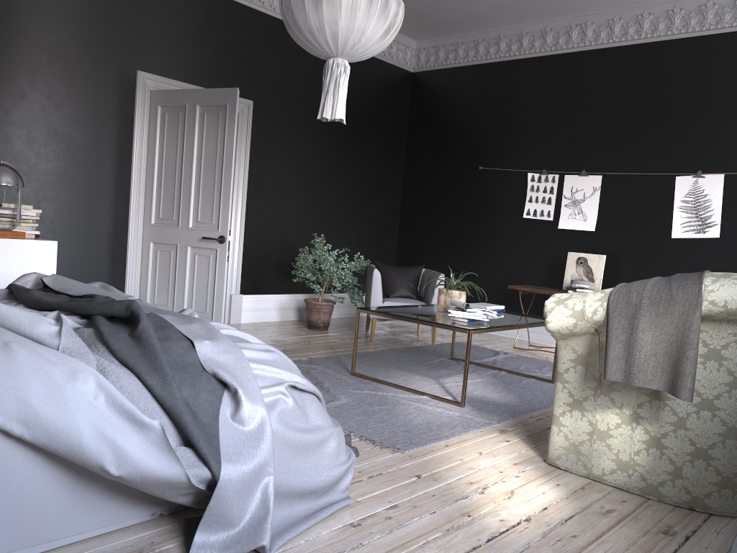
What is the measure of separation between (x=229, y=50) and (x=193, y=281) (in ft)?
8.60

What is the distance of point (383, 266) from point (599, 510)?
15.2 ft

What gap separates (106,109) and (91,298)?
12.2ft

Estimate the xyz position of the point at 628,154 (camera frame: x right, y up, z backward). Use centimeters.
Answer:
(293, 152, -718)

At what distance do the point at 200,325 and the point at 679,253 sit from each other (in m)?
5.76

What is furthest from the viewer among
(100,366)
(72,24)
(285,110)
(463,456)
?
(285,110)

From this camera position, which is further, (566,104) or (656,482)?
(566,104)

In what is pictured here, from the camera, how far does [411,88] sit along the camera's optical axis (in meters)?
9.22

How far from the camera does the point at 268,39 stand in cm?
725

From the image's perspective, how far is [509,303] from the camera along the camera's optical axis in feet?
26.8

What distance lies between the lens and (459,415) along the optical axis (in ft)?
14.0

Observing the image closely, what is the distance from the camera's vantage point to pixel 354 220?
868 centimetres

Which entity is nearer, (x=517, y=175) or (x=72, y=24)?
(x=72, y=24)

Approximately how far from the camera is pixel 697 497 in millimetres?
2994

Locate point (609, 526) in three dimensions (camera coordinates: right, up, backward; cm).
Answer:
(105, -103, -276)

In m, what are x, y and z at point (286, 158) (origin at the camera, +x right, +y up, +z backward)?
(-0.99, 1.57, -7.66)

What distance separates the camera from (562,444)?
340 centimetres

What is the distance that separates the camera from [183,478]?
7.12 feet

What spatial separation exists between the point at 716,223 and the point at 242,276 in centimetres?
514

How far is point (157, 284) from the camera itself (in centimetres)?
637

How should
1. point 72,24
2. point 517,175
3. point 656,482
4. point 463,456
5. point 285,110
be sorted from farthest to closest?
1. point 517,175
2. point 285,110
3. point 72,24
4. point 463,456
5. point 656,482

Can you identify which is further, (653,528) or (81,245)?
(81,245)

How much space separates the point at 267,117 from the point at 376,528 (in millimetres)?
5782
